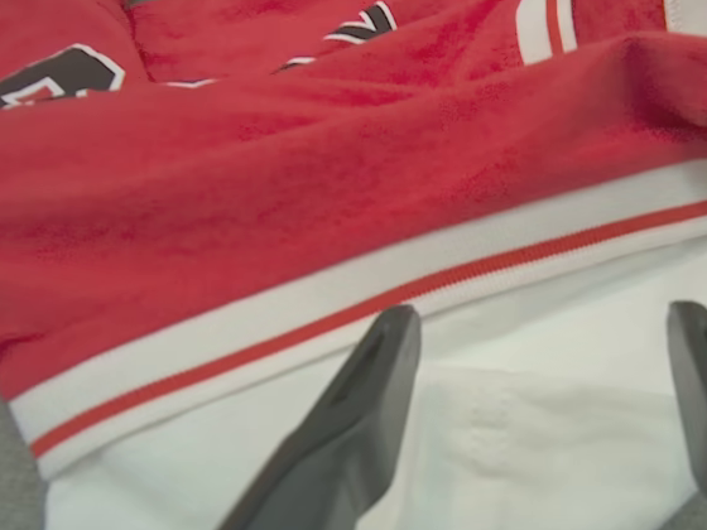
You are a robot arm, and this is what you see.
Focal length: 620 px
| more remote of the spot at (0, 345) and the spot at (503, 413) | The spot at (0, 345). |
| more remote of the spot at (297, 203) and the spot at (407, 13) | The spot at (407, 13). |
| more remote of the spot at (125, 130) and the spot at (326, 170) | The spot at (125, 130). |
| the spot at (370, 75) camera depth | 0.186 m. |
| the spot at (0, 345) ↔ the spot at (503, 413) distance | 0.106 m. |
